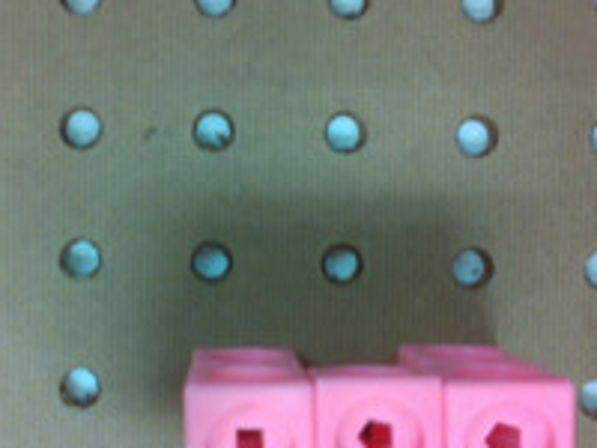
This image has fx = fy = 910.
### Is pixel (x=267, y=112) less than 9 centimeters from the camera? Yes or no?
no

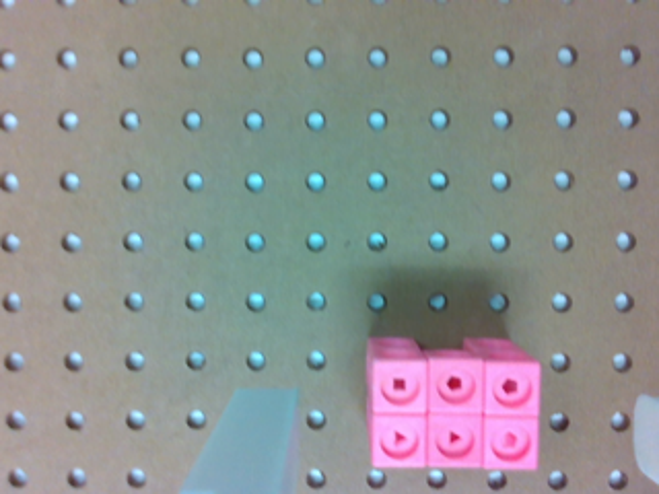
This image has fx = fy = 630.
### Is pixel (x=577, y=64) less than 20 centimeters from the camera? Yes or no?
no

